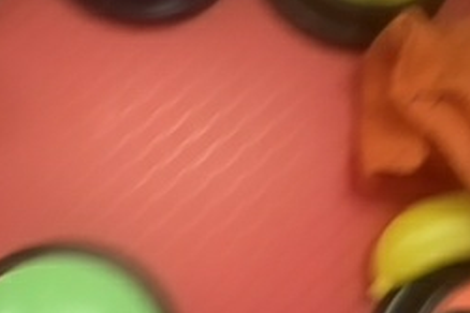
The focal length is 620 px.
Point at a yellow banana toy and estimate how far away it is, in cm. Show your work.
Location: (448, 229)
Edges: (423, 202), (441, 266)
Apparent span = sqrt((441 - 423)^2 + (266 - 202)^2) = 66 px
Real span ≈ 2.5 cm
Depth = focal length * real span / apparent span = 620 * 2.5 / 66 = 23.5 cm
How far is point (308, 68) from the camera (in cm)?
26.1
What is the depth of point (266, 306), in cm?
23.8
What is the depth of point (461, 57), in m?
0.231
